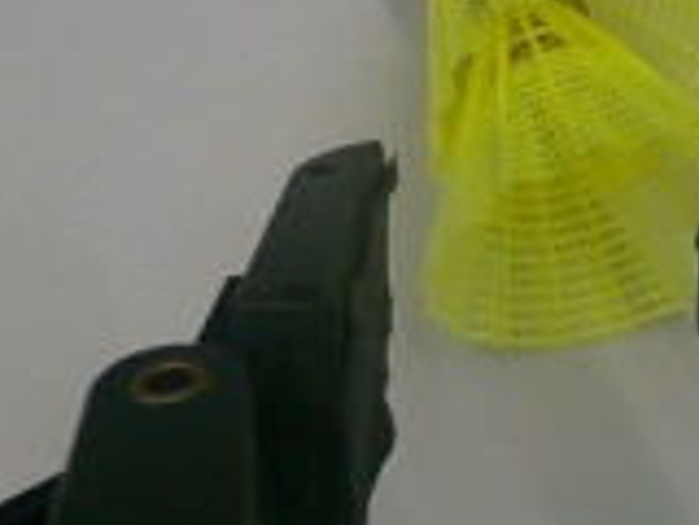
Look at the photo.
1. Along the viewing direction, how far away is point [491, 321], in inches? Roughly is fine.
7 in
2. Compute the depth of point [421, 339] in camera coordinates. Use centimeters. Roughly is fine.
19 cm
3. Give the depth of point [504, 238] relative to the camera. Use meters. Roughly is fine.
0.19 m
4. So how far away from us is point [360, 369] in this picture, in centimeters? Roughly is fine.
8 cm
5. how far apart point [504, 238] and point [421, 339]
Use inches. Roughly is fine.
1 in
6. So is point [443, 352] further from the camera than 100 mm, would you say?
yes
